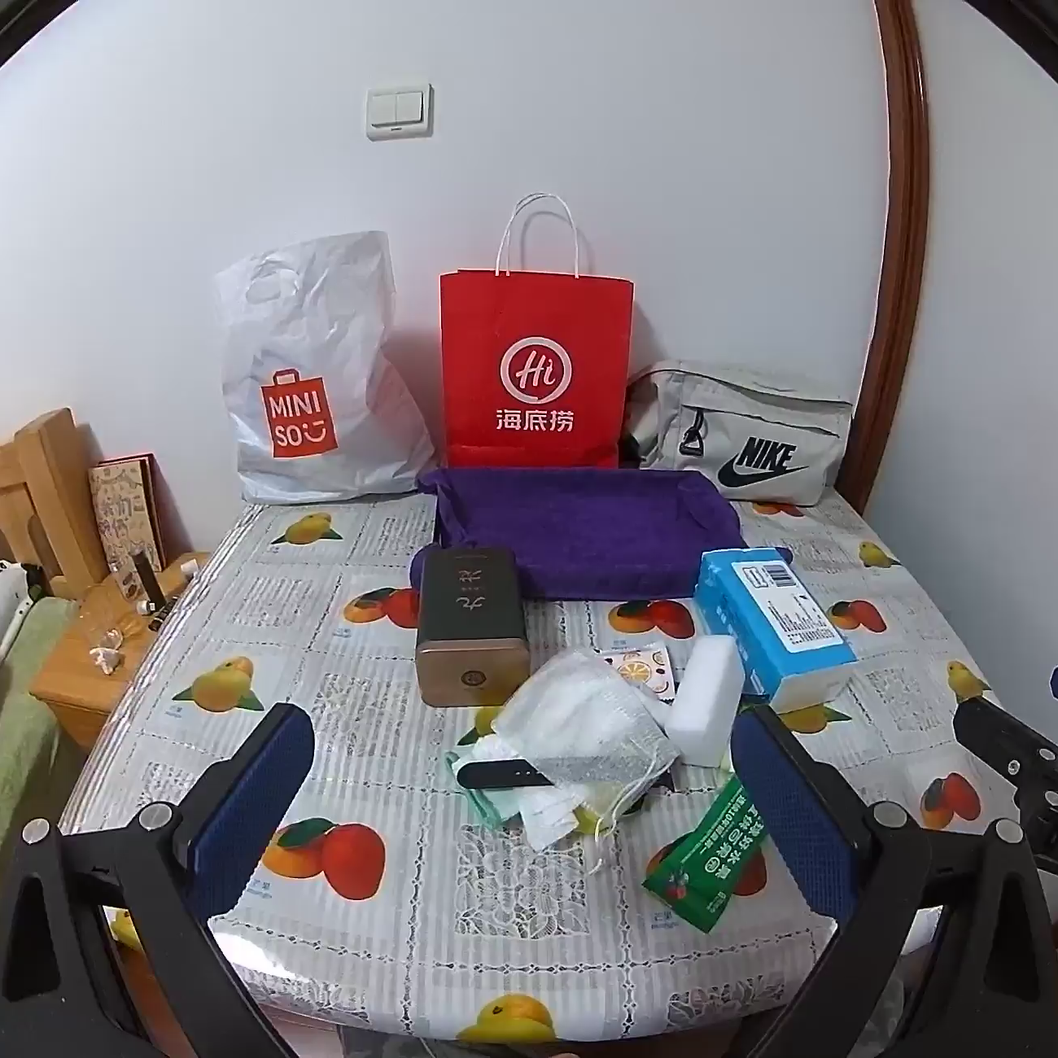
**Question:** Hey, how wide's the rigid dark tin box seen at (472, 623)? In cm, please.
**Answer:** Around 7.7 centimetres across.

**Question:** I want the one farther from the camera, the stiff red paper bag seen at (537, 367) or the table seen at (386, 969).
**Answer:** The stiff red paper bag sits farther back.

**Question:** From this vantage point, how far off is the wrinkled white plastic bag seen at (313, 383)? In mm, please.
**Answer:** It's 476 millimetres away.

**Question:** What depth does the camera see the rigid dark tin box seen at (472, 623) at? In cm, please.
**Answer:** About 35.3 centimetres from the camera.

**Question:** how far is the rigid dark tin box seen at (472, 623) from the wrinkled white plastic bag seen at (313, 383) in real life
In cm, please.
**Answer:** That's roughly 32.5 centimetres.

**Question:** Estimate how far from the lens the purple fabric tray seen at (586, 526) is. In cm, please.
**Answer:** The camera is 57.2 centimetres from the purple fabric tray seen at (586, 526).

